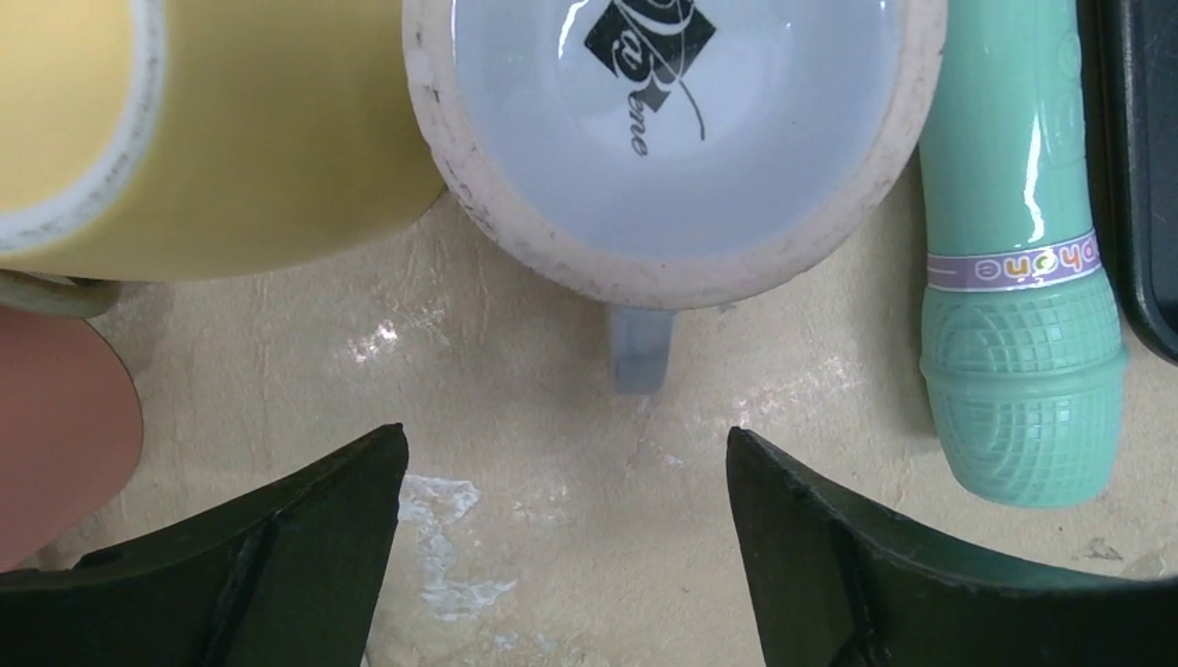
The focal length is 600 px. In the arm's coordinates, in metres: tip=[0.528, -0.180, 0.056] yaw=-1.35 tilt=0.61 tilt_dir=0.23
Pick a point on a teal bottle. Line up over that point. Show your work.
Teal bottle: at (1024, 357)
Where the gripper would land: (572, 390)
Offset right in the picture ≈ 0.109 m
Offset up in the picture ≈ 0.022 m
Picture right, in the arm's axes = (cos(yaw), sin(yaw)) = (cos(-1.35), sin(-1.35)) = (0.219, -0.976)
Picture up, in the arm's axes = (-sin(yaw), cos(yaw)) = (0.976, 0.219)
Move = offset right × picture right + offset up × picture up = 0.109 × (0.219, -0.976) + 0.022 × (0.976, 0.219) = (0.045, -0.102) m
New position = tip + move = (0.528, -0.180) + (0.045, -0.102) = (0.573, -0.282) m
Distance to move = √(0.045² + (-0.102)²) = 0.111 m
Lined up before moving (within 0.02 m)? 0.111 ≥ 0.02, so no
